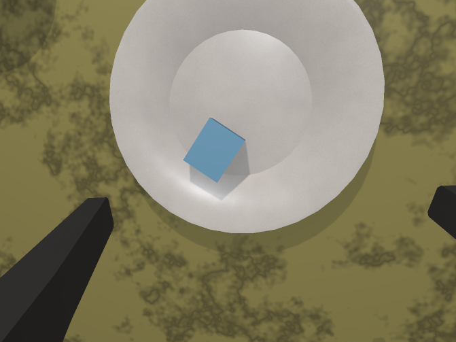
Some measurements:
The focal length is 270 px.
Query: Should the TCP slide left or right to align with the block seen at <214, 149>?
Result: With the gripper as reference, the block seen at <214, 149> sits to the left.
Query: Give the two-axis move, ignoring depth, that centers the gripper on pixel <163, 120>.
Result: The horizontal and vertical correction to target pixel <163, 120> is 2.0 inches left and 0.0 inches up.
Query: which way to nudge the arm for pixel <439, 140>, left or right
Result: Compared with the jaws, pixel <439, 140> is off to the right.
Query: find the forward offset of the block seen at <214, 149> from the fingertips along the gripper's pointing direction
Result: Only counting the approach direction, the block seen at <214, 149> is forward of the fingertip plane by 3.0 inches.
Query: Pixel <367, 227>: lateral and vertical shift needed to align the TCP?
Result: Lining the jaws up with pixel <367, 227> requires a translation of 3.4 inches right and 2.5 inches down.
